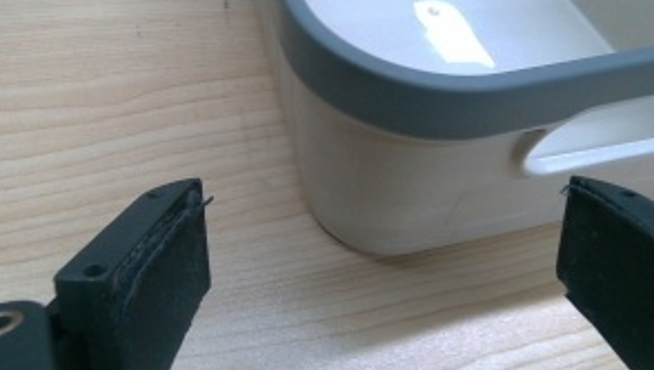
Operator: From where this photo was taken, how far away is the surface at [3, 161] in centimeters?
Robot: 18.3
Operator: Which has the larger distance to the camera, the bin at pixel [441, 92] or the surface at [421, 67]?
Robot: surface at [421, 67]
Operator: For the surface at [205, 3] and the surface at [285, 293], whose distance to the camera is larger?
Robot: surface at [205, 3]
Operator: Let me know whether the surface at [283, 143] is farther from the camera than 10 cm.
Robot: Yep.
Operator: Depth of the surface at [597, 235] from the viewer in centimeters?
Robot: 8.7
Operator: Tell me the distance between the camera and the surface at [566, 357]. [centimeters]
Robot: 15.5
